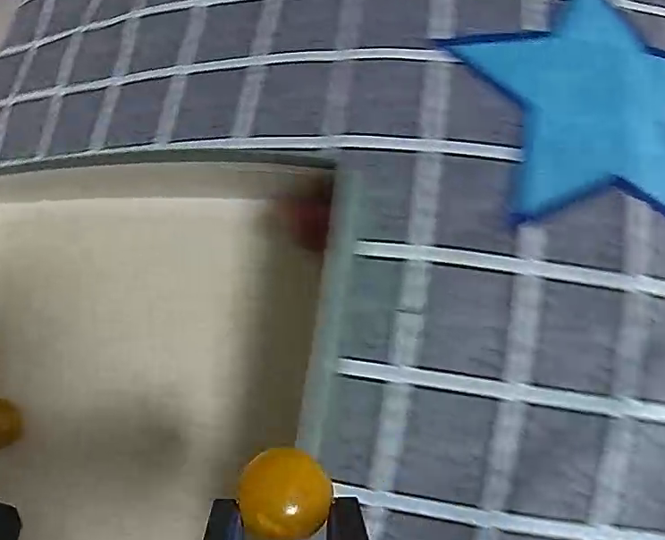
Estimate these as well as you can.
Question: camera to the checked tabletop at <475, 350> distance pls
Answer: 17.8 centimetres

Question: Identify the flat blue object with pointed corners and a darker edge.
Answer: It is a blue star shape.

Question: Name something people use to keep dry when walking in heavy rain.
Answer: An umbrella or raincoat

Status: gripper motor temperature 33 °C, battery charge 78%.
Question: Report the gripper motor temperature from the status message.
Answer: The gripper motor temperature is 33 °C.

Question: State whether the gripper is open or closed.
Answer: Closed around a round object

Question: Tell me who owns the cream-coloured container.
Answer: Can't tell from the photo

